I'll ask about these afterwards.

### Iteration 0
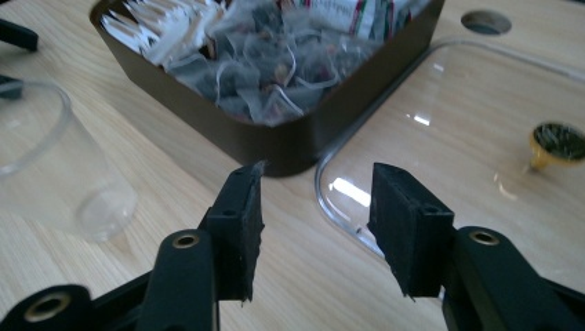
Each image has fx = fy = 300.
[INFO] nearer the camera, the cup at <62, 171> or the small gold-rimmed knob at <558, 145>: cup
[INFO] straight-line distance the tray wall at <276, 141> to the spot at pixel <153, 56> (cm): 14.3
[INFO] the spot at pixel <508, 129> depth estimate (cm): 23.9
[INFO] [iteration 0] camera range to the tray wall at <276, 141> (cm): 19.1

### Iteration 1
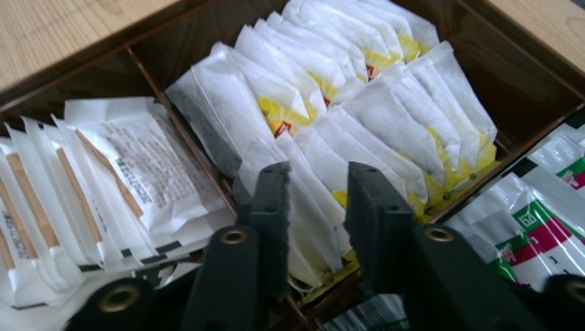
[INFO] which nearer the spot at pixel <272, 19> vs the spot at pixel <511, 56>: spot at pixel <511, 56>
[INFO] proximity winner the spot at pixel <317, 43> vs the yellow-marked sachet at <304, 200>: yellow-marked sachet at <304, 200>

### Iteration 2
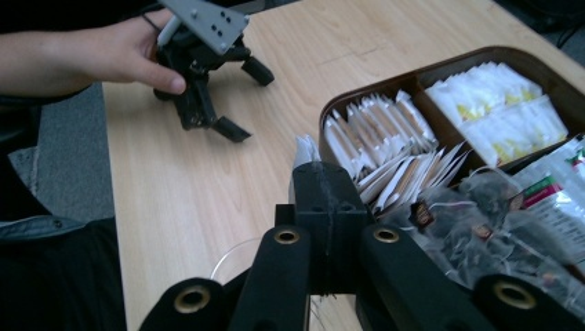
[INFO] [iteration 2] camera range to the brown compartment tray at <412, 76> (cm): 31.9
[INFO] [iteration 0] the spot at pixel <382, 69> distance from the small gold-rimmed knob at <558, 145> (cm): 13.0
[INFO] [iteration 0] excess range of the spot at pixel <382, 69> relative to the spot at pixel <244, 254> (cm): 16.2
